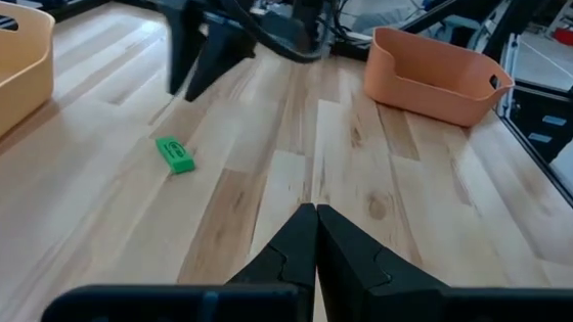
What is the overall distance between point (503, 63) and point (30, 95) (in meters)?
0.68

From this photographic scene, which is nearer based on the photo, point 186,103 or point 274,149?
point 274,149

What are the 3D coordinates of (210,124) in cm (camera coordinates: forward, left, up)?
(37.0, 8.5, 4.1)

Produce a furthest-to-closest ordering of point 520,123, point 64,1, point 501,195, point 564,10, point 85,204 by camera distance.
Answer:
point 564,10
point 520,123
point 64,1
point 501,195
point 85,204

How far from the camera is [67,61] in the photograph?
417mm

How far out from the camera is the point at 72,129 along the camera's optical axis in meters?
0.32

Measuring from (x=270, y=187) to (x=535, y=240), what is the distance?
27.0cm

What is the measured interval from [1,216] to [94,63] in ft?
0.85

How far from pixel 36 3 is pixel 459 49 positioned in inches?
26.09

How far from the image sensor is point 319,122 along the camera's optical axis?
16.62 inches

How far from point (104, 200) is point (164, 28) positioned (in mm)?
407

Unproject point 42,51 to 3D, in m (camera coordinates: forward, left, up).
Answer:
(0.335, 0.247, 0.111)

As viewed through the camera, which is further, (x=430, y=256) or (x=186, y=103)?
(x=186, y=103)

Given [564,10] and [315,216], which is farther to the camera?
[564,10]

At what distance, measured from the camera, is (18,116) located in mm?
302

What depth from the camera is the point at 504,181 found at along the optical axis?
15.68 inches

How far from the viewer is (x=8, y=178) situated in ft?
0.85

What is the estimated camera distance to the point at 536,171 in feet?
1.43

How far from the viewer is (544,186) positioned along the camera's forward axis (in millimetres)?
408

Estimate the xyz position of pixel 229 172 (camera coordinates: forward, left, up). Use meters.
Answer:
(0.315, 0.054, -0.011)

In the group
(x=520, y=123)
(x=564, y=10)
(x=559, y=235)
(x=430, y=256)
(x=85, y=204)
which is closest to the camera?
(x=85, y=204)

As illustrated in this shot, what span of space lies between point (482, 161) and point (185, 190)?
0.37 meters

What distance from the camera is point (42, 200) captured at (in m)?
0.25
